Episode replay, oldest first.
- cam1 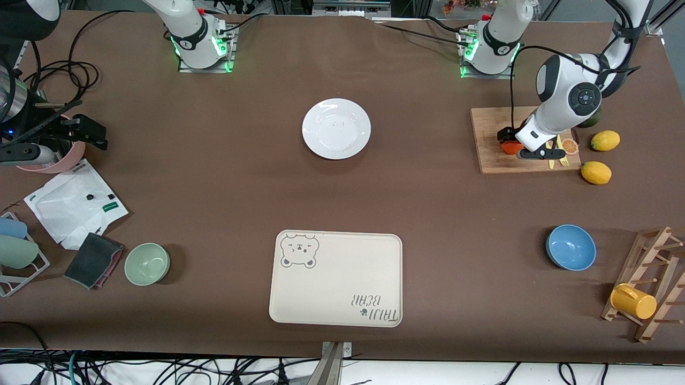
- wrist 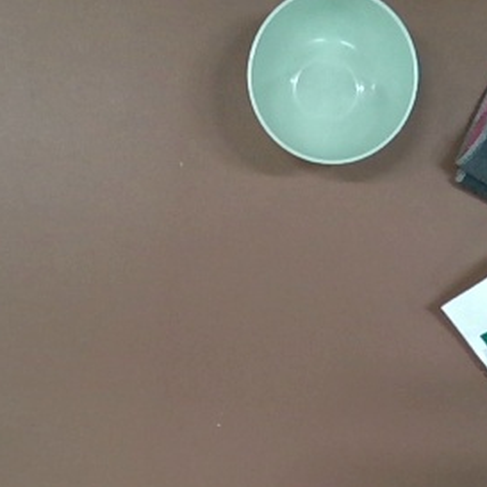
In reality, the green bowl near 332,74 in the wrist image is 119 millimetres wide.
